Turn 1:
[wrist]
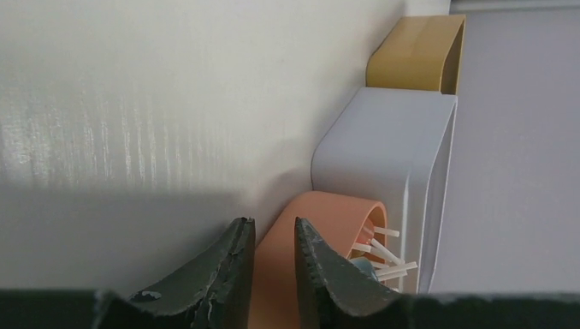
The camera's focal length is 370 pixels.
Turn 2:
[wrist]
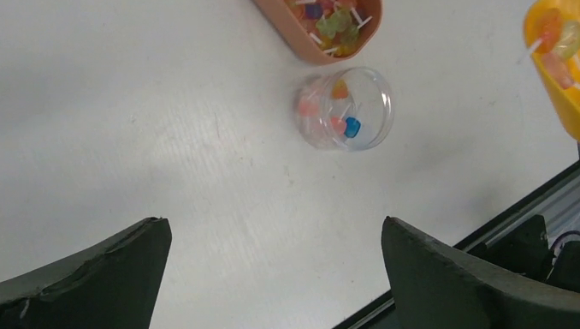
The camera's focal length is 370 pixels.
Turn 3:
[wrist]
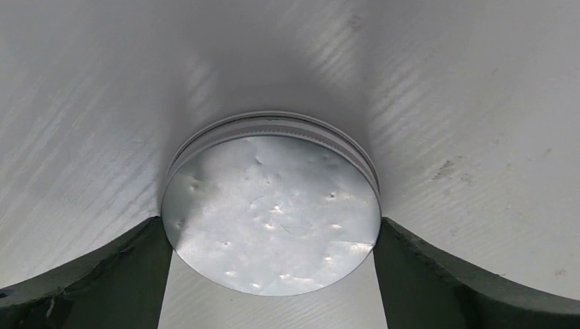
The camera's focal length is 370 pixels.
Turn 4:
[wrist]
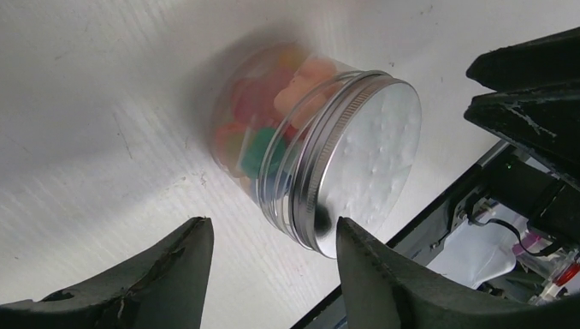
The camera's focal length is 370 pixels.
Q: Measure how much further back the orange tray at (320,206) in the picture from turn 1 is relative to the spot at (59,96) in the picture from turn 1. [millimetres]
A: 96
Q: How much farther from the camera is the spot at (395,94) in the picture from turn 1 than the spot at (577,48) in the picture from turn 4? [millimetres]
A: 87
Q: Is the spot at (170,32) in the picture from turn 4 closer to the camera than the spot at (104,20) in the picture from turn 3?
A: nope
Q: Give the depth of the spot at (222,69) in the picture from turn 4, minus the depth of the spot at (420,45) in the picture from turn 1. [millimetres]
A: -102
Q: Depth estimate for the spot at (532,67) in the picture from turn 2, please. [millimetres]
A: 589
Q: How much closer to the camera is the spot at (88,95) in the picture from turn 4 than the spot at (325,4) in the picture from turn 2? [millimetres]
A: 249
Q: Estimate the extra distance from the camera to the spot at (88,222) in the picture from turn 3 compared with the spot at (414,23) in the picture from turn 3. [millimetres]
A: 38
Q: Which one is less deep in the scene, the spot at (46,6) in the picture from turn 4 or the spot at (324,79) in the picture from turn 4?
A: spot at (46,6) in the picture from turn 4
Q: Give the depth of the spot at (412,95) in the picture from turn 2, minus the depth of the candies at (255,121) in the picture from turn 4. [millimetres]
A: 321
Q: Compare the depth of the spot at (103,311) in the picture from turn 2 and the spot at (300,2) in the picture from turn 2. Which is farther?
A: spot at (300,2) in the picture from turn 2
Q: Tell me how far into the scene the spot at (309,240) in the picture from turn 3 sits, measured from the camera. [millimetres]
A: 135
